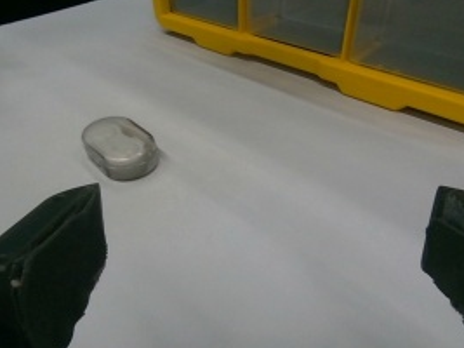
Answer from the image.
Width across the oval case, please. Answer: Just about 4.3 centimetres.
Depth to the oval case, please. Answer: Roughly 26.0 centimetres.
